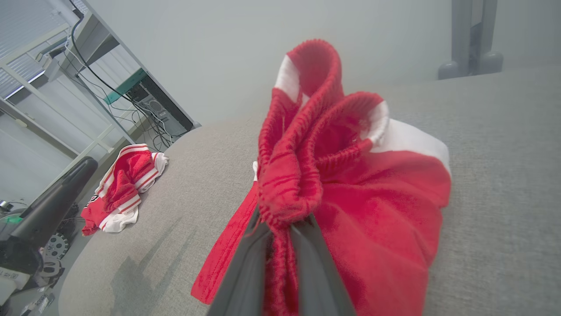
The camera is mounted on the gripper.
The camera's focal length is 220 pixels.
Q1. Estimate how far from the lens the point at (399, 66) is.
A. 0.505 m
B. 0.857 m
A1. A. 0.505 m

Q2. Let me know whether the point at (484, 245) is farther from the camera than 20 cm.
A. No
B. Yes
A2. A. No

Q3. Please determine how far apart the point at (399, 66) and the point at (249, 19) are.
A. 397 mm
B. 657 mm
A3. A. 397 mm

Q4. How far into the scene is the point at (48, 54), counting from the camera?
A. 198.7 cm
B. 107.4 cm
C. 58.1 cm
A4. B. 107.4 cm

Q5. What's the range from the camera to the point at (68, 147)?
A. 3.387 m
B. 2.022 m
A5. B. 2.022 m

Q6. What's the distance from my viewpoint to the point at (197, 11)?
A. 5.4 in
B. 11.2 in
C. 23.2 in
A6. C. 23.2 in

